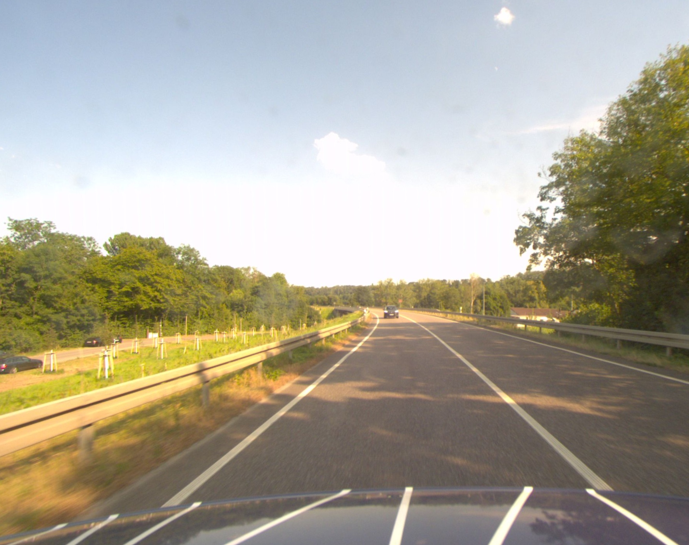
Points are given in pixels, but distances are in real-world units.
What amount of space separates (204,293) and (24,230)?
31.6 m

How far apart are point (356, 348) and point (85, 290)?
59950 millimetres

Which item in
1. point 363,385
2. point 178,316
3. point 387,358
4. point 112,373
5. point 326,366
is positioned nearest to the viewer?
point 363,385

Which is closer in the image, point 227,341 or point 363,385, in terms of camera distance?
point 363,385

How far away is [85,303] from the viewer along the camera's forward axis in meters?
58.3

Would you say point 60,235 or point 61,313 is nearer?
point 61,313

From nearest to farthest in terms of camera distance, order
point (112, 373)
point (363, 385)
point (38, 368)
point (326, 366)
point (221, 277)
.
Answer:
point (363, 385) < point (326, 366) < point (112, 373) < point (38, 368) < point (221, 277)

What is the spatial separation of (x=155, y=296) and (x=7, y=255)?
25.7 metres

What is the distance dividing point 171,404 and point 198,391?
2.46 ft

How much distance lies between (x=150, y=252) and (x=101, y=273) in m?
8.85

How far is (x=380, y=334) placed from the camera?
20.6 metres

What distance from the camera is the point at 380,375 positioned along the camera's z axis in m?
8.17

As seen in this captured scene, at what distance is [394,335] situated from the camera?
64.8 ft

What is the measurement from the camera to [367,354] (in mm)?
12319

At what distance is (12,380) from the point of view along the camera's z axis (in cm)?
3271

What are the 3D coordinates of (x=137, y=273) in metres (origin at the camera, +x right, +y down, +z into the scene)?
(-35.56, 0.70, 70.62)

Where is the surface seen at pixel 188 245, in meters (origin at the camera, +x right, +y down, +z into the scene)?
(-33.60, -5.44, 87.81)

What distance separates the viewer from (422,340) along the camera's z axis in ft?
51.9

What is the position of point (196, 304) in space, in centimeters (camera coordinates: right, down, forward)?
(-3079, 750, 8265)

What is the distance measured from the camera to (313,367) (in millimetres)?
9737

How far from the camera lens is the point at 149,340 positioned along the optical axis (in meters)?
68.8

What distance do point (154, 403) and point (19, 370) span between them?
139ft

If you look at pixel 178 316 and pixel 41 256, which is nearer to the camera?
pixel 41 256
